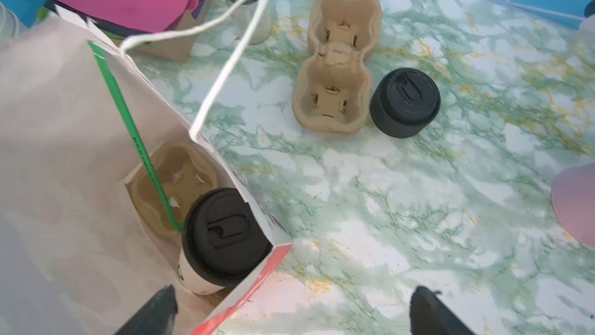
**Question:** To nudge the black sip lid near (405, 101) with the gripper, which way should the gripper head, left or right, from the camera's view?
**Answer:** right

**Question:** To push the bag near (15, 150) off the farther of the photo's left and right edges, which side of it do I poke, right or left?
**Answer:** left

